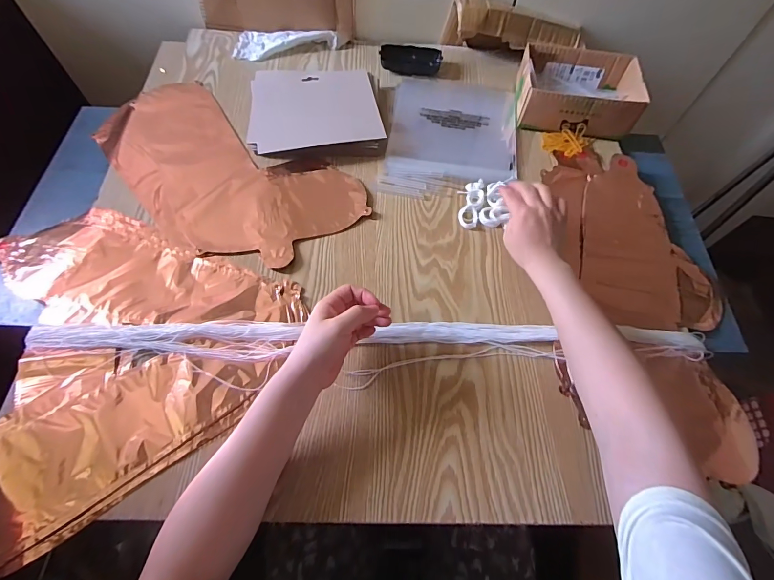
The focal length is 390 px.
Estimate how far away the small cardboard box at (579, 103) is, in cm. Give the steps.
Opposite edges: (516, 83), (650, 100)
True size ~ 22.2 cm
Size in pixels = sqrt((650 - 516)**2 + (100 - 83)**2) = 135 px
Distance = focal length * true size / size in pixels = 390 * 22.2 / 135 = 64.1 cm
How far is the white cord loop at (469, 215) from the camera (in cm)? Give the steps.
Opposite edges: (468, 204), (468, 229)
True size ~ 3.6 cm
Size in pixels = 229 - 204 = 25 px
Distance = focal length * true size / size in pixels = 390 * 3.6 / 25 = 56.2 cm
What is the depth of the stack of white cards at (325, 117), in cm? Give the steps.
Opposite edges: (246, 135), (387, 134)
True size ~ 22.0 cm
Size in pixels = sqrt((387 - 246)**2 + (135 - 134)**2) = 141 px
Distance = focal length * true size / size in pixels = 390 * 22.0 / 141 = 60.9 cm
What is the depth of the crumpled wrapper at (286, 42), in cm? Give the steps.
Opposite edges: (235, 44), (346, 42)
True size ~ 19.8 cm
Size in pixels = sqrt((346 - 235)**2 + (44 - 42)**2) = 111 px
Distance = focal length * true size / size in pixels = 390 * 19.8 / 111 = 69.6 cm
